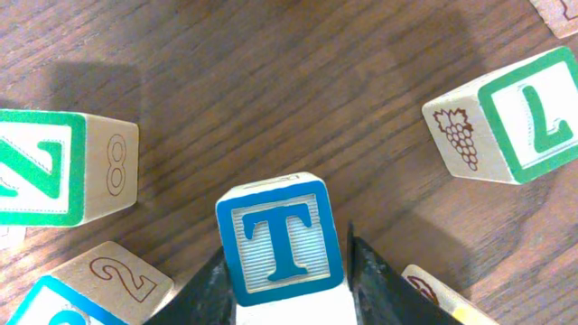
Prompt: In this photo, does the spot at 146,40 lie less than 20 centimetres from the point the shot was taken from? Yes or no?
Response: Yes.

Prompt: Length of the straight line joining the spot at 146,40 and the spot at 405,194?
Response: 11.0 centimetres.

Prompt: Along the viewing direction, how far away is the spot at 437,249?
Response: 11.0 centimetres.

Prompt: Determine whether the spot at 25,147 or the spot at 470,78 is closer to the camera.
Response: The spot at 25,147.

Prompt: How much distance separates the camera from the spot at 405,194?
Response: 10.9 centimetres.

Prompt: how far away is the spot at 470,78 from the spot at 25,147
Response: 14.3 centimetres.

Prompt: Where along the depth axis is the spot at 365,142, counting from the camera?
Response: 10.8 centimetres.

